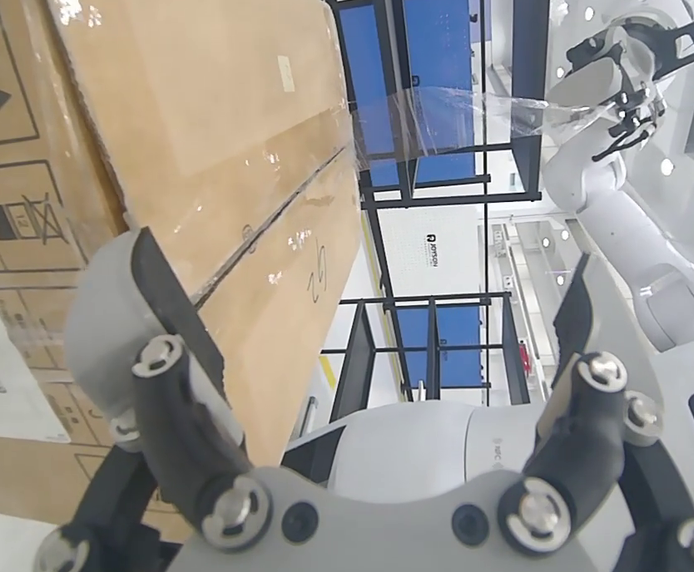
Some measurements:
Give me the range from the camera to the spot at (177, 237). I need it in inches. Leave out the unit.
5.2
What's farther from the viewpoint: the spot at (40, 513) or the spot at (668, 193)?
spot at (668, 193)
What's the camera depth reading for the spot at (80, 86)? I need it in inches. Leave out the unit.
3.9
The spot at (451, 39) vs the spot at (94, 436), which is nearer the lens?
spot at (94, 436)
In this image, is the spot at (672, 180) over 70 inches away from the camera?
yes
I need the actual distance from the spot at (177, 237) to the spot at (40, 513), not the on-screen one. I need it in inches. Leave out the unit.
6.6
